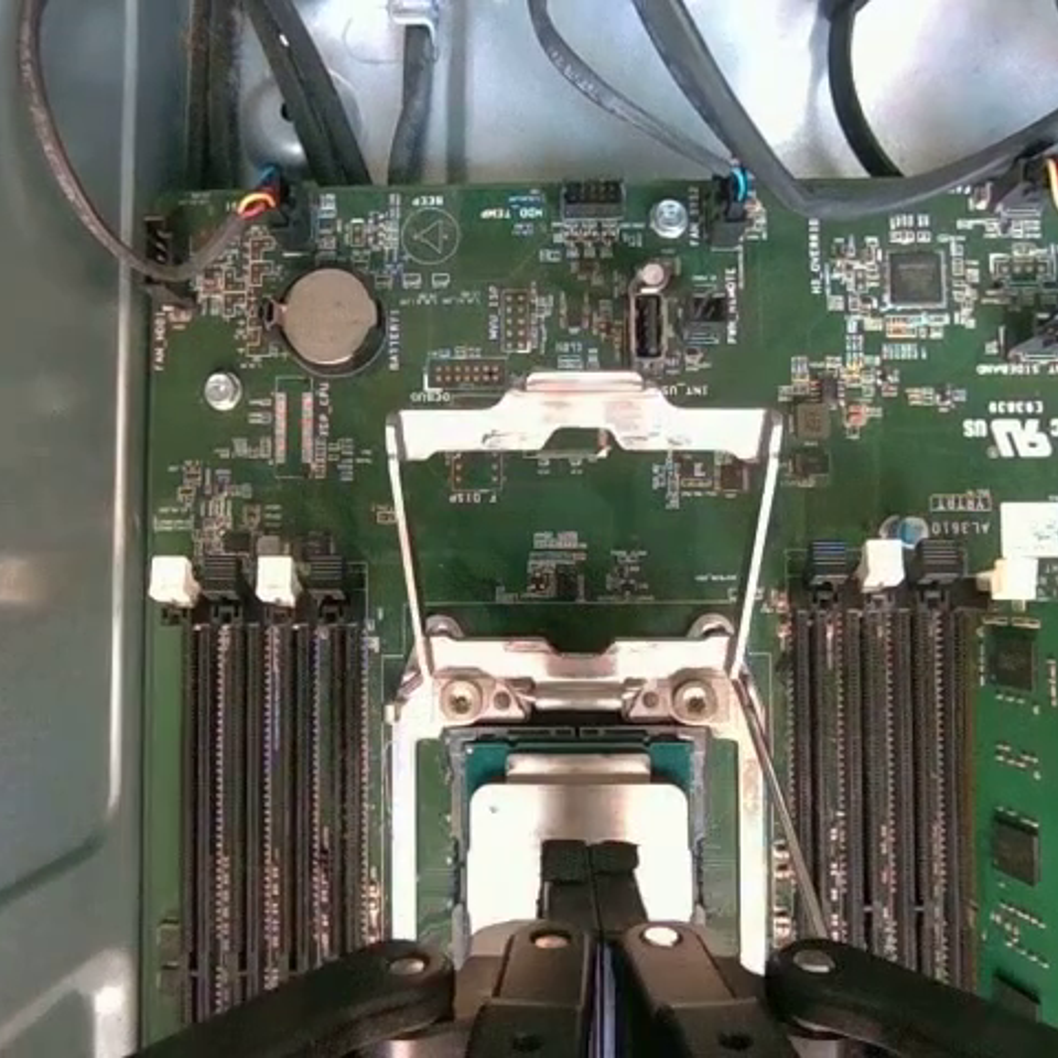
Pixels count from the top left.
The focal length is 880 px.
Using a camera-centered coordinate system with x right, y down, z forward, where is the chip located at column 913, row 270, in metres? [0.078, -0.056, 0.182]
